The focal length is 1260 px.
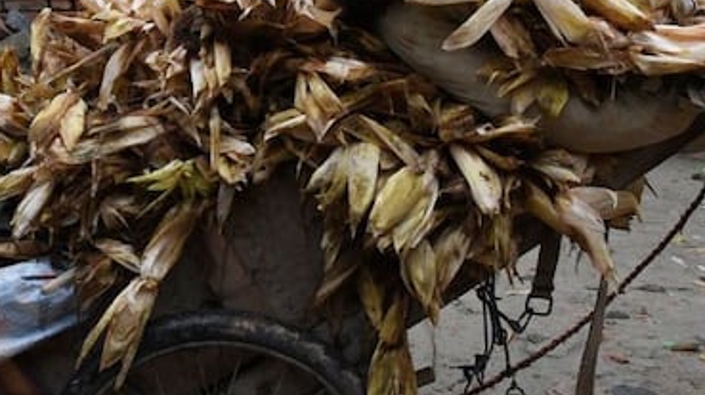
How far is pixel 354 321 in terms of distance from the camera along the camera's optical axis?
2861 mm

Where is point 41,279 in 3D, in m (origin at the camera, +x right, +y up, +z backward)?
(-0.68, -0.18, -2.80)

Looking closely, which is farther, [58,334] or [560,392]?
[560,392]

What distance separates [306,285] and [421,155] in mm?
420

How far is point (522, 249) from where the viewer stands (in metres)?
2.82

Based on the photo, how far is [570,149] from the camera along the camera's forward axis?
2.75 meters

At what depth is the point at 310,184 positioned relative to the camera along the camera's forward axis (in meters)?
2.63

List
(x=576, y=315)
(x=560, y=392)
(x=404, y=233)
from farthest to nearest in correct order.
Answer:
(x=576, y=315) > (x=560, y=392) > (x=404, y=233)

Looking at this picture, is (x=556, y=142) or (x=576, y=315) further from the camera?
(x=576, y=315)

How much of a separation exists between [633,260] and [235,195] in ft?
14.1

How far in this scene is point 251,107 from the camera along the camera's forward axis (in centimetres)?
279

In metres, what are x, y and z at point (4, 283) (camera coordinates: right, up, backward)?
(-0.75, -0.19, -2.78)

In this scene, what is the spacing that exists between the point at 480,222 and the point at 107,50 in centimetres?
96

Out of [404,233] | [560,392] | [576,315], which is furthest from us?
[576,315]

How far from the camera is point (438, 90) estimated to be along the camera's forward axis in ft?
9.12

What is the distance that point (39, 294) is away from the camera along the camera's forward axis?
2783mm

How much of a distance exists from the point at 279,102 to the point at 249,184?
0.20m

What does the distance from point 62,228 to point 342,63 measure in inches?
28.3

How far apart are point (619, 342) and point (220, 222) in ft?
10.1

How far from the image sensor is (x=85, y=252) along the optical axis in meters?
2.80

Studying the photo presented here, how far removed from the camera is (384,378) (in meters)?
2.72

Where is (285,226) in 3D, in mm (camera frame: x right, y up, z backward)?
(-147, -64, -2822)

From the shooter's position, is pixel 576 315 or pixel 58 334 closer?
pixel 58 334
